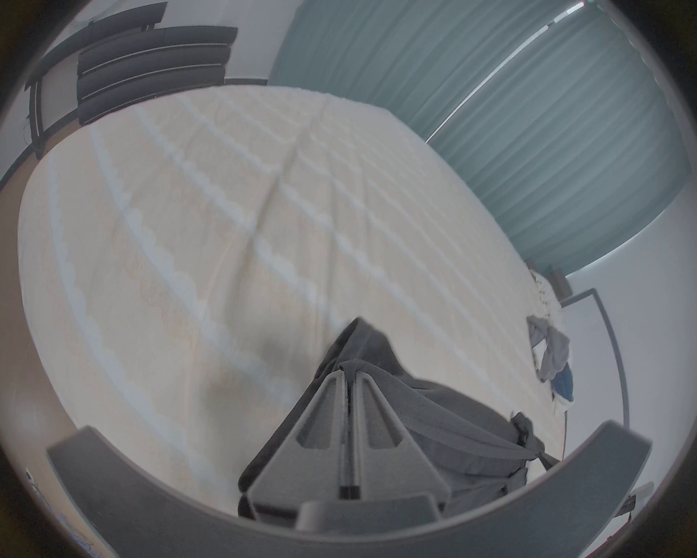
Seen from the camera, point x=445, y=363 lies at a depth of 8 inches.
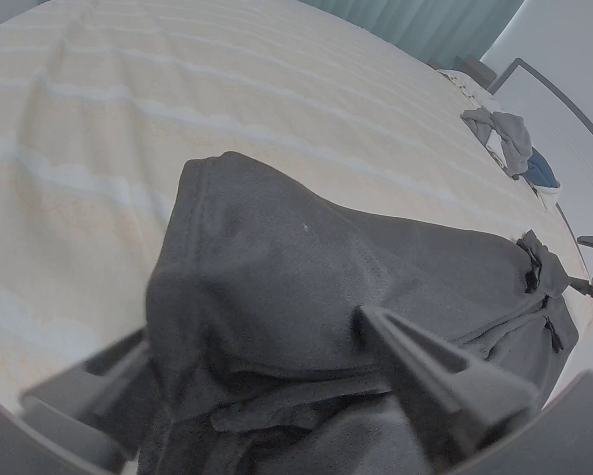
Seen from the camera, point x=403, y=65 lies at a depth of 23 inches.
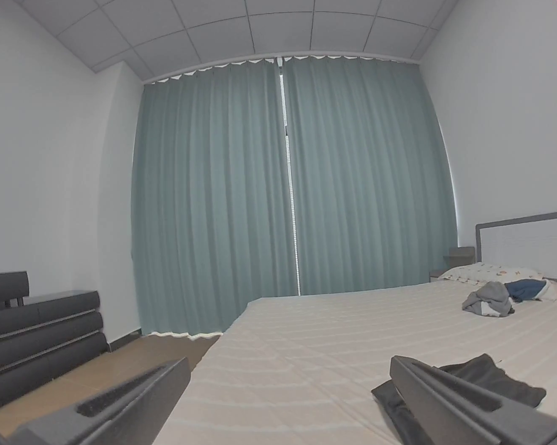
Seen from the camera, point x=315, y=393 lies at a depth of 15 inches.
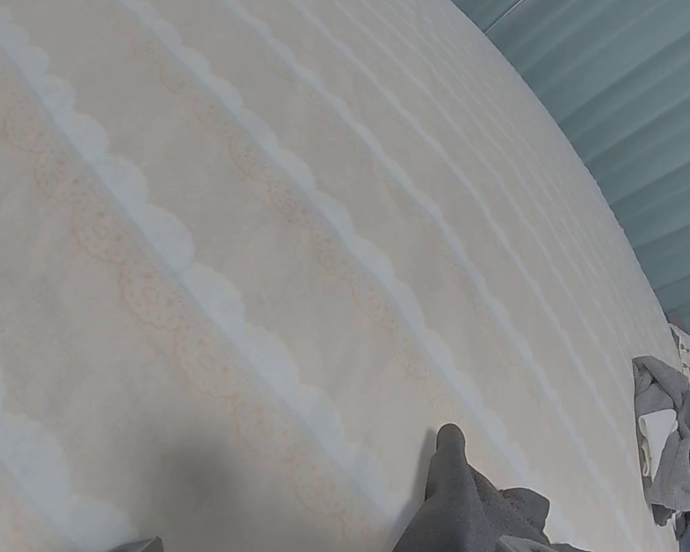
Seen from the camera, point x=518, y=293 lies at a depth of 10 inches.
